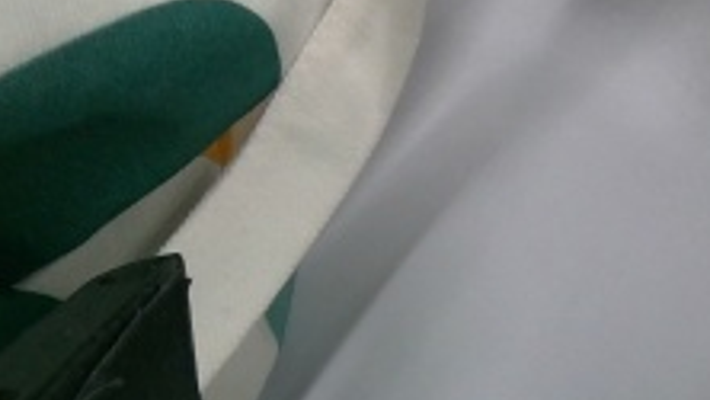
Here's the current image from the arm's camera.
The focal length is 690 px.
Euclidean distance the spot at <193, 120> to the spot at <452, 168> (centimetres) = 9.2
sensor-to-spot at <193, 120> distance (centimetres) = 13.2
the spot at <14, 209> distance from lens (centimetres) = 12.2
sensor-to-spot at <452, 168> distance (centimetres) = 20.3
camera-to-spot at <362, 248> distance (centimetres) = 18.4
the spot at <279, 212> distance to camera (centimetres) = 14.1
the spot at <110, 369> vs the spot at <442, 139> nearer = spot at <110, 369>
